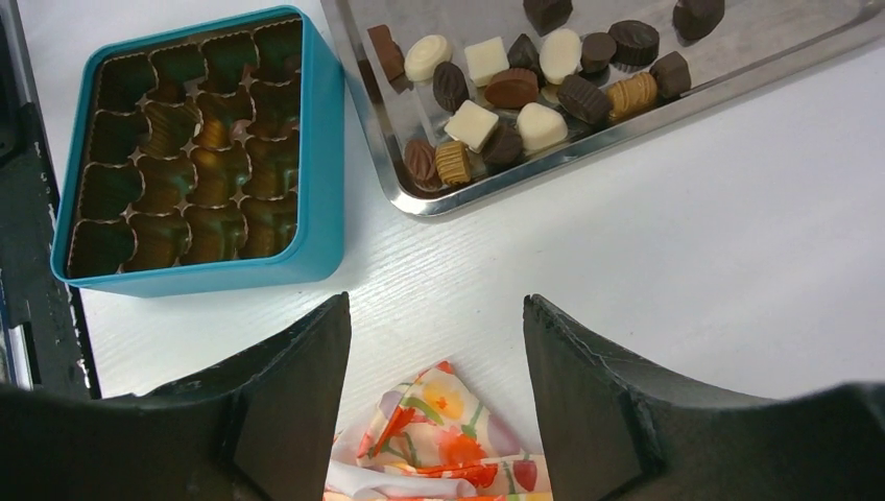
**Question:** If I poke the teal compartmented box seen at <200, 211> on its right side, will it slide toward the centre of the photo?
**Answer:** no

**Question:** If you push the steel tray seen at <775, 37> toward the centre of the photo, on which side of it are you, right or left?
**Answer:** right

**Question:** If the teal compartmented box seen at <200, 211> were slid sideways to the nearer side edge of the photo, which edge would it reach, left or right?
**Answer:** left

